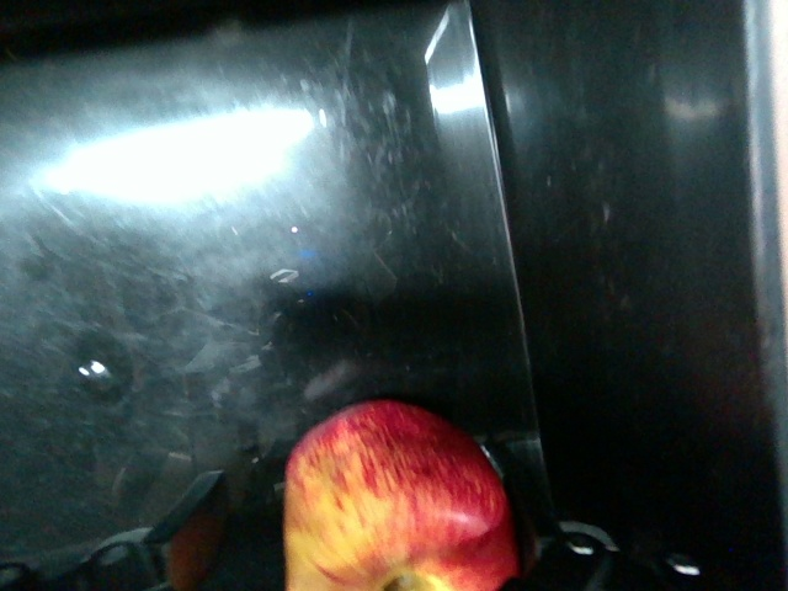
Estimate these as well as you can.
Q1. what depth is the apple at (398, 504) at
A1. Roughly 10.8 cm.

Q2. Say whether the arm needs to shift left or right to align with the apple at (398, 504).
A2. Right.

